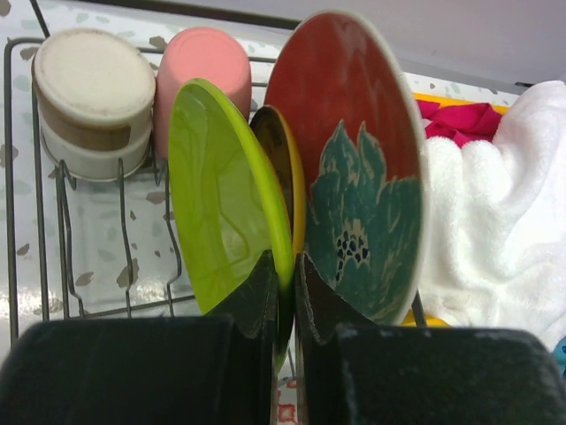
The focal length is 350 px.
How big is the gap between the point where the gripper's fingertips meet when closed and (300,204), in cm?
4.4

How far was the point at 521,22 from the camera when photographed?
460 mm

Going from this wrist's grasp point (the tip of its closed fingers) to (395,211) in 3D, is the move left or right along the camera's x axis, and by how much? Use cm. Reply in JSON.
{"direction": "right", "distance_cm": 5.4}

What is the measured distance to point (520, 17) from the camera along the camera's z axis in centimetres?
45.0

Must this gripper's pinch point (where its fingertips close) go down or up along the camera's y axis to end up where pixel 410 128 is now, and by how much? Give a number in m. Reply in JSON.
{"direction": "up", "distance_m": 0.054}

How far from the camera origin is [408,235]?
0.157 metres

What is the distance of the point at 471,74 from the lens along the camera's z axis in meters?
0.566

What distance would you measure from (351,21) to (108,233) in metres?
0.242

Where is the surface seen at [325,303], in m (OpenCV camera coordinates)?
(0.009, 0.022, 0.089)

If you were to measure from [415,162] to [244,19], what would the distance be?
0.190 metres

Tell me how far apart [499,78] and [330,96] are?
1.703ft

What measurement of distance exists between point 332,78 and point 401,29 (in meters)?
0.311

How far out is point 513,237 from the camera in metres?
0.314

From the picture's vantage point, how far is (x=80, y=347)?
0.105ft

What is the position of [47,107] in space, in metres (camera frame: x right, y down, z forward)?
(-0.142, -0.064, 0.200)

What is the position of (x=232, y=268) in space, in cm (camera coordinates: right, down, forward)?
(-3.5, 3.0, 20.8)

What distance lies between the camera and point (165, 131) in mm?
254

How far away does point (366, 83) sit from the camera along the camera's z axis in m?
0.176

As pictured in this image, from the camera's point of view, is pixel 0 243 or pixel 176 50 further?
pixel 0 243

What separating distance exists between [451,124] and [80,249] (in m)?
0.391

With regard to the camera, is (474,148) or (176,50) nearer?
(176,50)

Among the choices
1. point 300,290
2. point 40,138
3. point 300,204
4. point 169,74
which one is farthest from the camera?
point 40,138

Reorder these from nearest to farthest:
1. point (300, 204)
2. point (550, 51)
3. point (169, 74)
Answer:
1. point (300, 204)
2. point (169, 74)
3. point (550, 51)

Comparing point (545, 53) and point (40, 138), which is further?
point (545, 53)

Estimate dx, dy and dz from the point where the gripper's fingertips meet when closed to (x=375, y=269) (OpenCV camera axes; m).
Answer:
(0.050, 0.012, 0.049)

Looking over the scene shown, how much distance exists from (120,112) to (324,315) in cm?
18.8

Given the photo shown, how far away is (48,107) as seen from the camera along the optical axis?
200 mm
